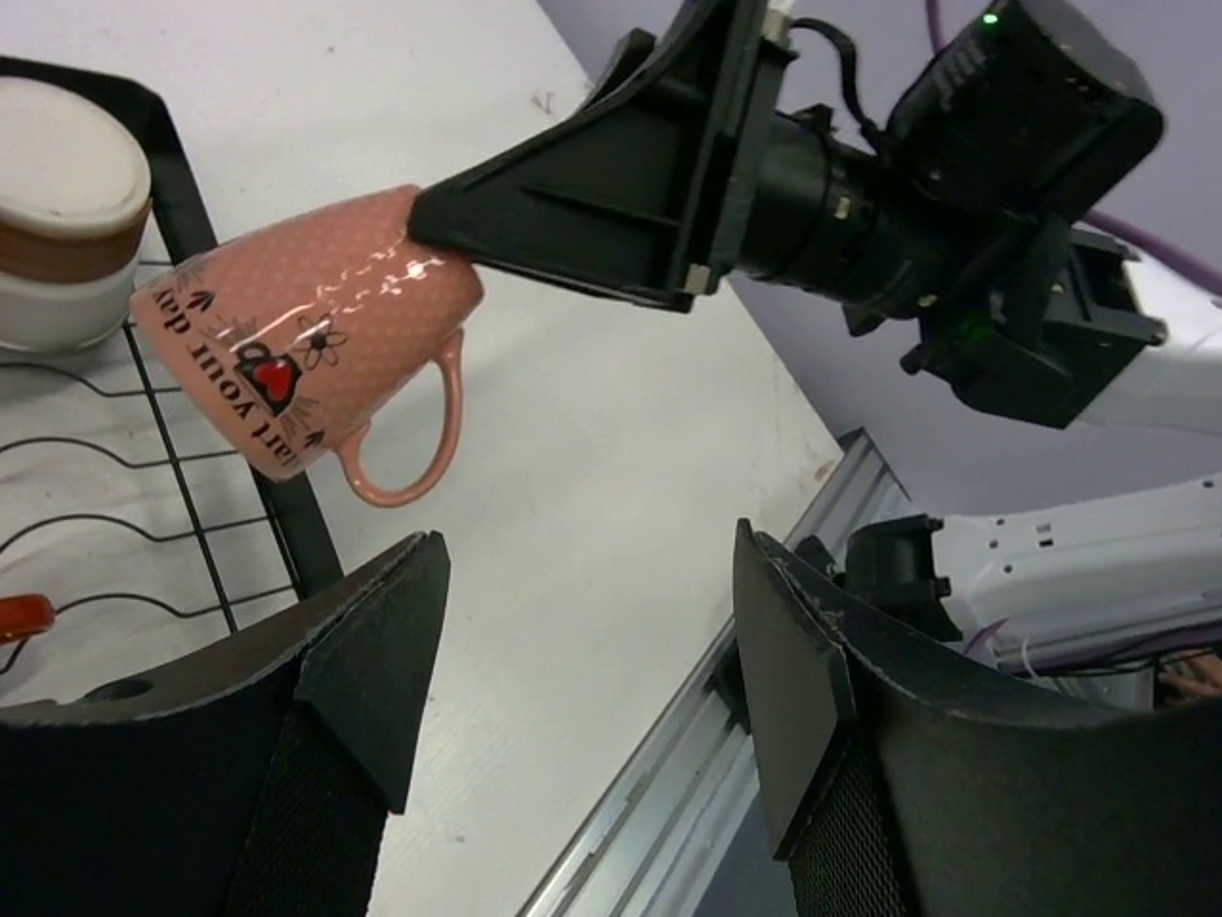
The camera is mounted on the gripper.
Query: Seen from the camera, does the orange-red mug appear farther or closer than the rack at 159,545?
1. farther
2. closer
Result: 2
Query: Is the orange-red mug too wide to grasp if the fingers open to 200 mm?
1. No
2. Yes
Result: 1
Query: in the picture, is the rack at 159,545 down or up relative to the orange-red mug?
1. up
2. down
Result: 2
